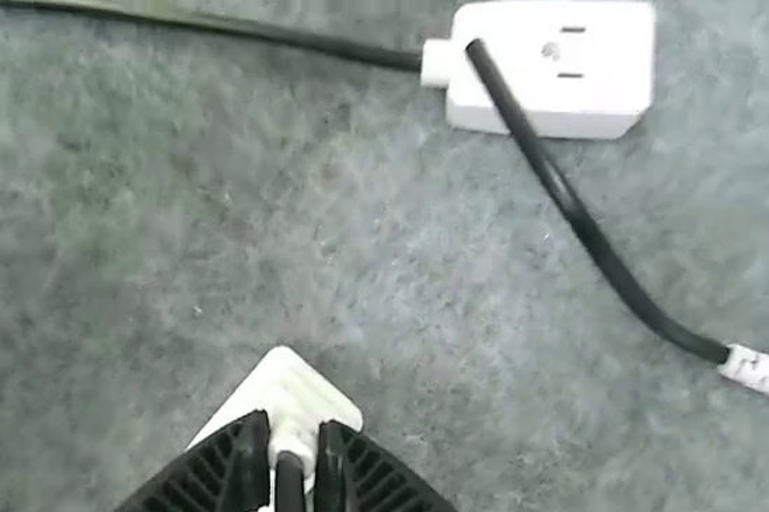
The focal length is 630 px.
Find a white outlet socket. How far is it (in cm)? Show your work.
Location: (559, 66)
Endpoints: (423, 69), (654, 69)
Apparent size = 654 - 423 = 231 px
True size ~ 5.7 cm
Distance from the camera = focal length * true size / apparent size = 630 * 5.7 / 231 = 15.5 cm
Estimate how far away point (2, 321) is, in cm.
16.6
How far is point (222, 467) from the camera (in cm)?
11.4
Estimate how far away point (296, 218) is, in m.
0.17
